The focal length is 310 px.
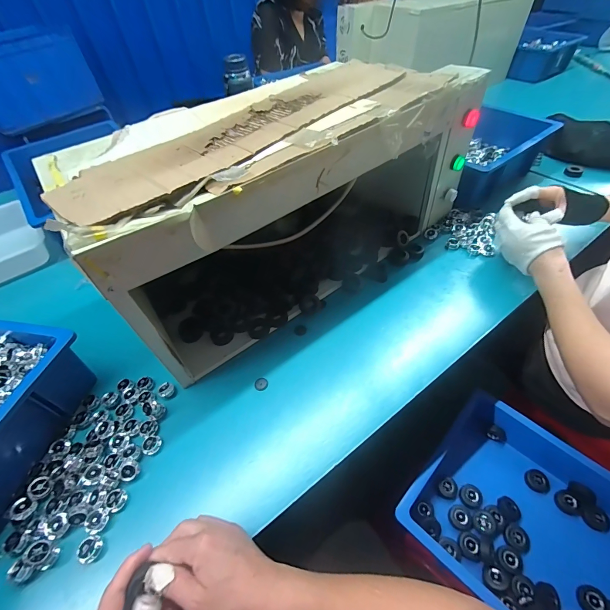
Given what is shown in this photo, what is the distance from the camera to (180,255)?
36.6cm

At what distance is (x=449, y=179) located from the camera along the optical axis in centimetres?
66.8

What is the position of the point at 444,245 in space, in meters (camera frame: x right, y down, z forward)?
(0.309, -0.131, 0.693)

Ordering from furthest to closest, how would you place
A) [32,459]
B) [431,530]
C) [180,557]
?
1. [431,530]
2. [32,459]
3. [180,557]

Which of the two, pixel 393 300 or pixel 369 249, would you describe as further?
pixel 369 249

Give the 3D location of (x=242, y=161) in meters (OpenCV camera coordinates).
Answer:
(-0.082, -0.187, 0.409)

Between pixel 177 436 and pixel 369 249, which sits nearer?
pixel 177 436

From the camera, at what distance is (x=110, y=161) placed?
16.60 inches

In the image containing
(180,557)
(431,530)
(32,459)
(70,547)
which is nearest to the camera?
(180,557)

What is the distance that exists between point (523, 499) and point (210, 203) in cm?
75.3

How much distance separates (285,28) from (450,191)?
67.58 inches

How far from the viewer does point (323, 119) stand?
46.3 centimetres

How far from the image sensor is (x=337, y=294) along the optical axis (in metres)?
0.606

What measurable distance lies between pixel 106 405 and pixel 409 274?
0.590 meters

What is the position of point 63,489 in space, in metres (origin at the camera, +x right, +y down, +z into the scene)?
(-0.319, 0.243, 0.414)

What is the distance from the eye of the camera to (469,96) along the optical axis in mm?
558

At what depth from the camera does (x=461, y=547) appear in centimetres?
55.1

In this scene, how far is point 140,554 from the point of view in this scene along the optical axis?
32.4 centimetres

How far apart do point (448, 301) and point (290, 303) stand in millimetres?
302

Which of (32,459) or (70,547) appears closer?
(70,547)

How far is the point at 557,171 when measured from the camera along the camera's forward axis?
2.965 feet

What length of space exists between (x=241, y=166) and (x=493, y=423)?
702 millimetres

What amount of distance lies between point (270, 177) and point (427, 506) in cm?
63.3
